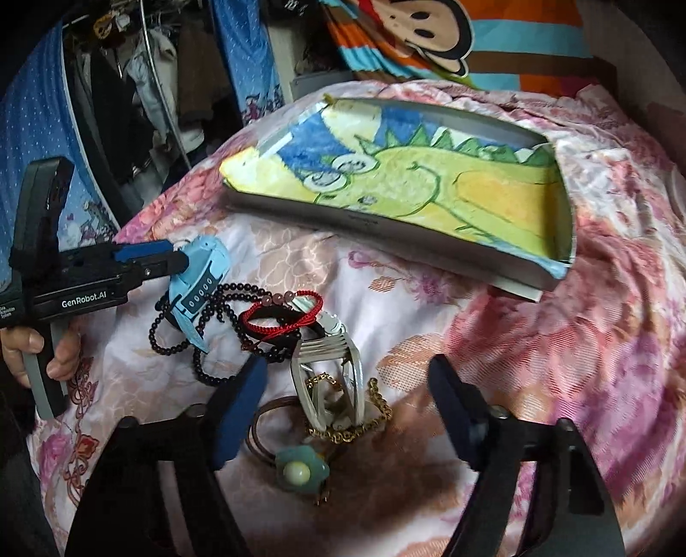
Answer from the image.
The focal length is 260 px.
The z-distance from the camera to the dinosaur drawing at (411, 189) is 24.3cm.
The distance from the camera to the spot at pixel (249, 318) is 18.6cm.
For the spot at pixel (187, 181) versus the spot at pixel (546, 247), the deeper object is the spot at pixel (187, 181).
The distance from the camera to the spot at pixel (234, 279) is 20.2cm.
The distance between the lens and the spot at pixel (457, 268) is 18.9cm.
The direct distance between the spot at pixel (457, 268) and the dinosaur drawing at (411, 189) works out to 10.1cm.
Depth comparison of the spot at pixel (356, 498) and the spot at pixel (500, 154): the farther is the spot at pixel (500, 154).
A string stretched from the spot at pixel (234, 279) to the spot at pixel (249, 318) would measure 3.9cm.
